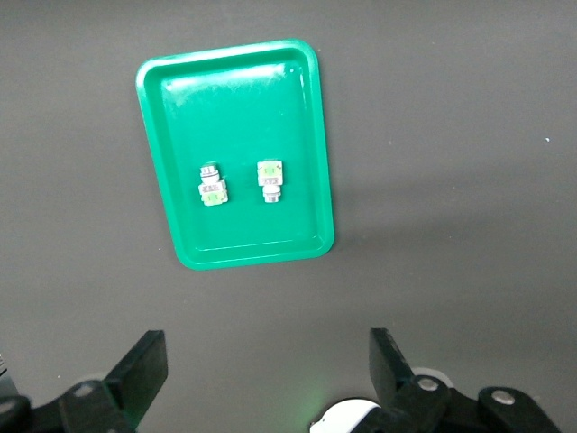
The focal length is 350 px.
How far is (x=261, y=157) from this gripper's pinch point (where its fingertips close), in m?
0.429

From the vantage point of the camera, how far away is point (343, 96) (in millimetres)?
531

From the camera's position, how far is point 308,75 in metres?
0.499

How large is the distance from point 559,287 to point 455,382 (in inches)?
10.40

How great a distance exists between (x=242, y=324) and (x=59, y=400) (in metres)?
0.572

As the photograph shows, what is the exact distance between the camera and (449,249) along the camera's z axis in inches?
23.83

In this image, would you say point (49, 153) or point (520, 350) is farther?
point (520, 350)

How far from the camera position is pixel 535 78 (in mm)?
519

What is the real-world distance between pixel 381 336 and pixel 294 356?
584mm

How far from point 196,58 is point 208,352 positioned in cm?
52.0

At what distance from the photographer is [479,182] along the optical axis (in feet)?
1.865

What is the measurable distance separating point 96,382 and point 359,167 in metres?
0.503

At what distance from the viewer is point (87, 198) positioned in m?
0.582

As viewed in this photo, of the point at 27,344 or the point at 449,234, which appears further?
the point at 27,344

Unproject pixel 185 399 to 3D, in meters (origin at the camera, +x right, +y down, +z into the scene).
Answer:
(-0.217, 0.367, 0.712)

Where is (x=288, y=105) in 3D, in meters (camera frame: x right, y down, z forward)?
(-0.005, -0.176, 0.533)

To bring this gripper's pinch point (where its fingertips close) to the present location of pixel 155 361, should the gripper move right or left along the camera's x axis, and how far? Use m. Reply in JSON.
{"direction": "left", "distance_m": 0.044}

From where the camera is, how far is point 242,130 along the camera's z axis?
0.546m

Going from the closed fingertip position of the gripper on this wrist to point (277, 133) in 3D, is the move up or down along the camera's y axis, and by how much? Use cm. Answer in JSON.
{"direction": "up", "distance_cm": 19.7}

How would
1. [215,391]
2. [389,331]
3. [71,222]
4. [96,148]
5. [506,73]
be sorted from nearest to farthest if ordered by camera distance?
1. [506,73]
2. [96,148]
3. [71,222]
4. [389,331]
5. [215,391]

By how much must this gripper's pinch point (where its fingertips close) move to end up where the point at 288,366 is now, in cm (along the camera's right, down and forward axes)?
(0.4, 22.6, 52.1)

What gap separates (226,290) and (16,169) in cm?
39.9

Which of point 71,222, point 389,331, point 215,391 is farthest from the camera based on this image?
point 215,391

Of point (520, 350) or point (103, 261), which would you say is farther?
point (520, 350)

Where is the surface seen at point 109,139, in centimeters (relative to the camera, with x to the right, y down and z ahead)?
(-28.9, -12.9, 55.2)

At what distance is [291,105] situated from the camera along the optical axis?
1.750 feet

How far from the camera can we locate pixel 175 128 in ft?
1.787
